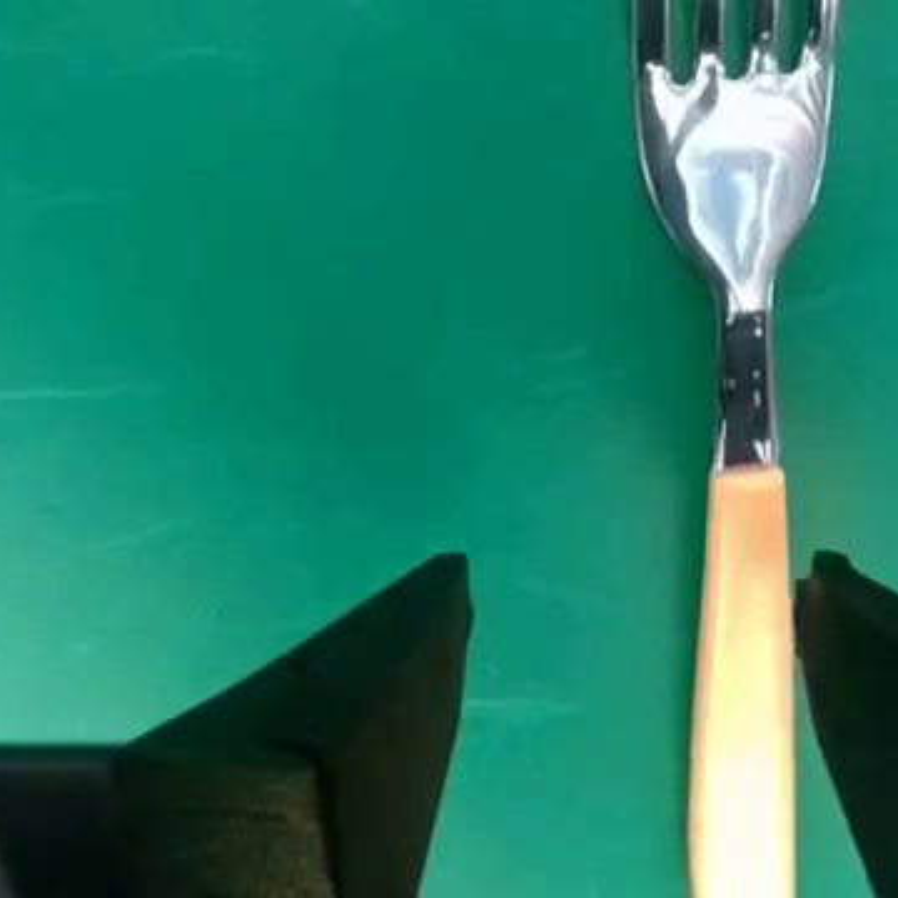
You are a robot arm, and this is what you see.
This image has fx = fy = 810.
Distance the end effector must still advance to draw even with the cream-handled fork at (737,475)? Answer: about 8 mm
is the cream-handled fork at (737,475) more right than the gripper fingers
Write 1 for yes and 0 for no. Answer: 1
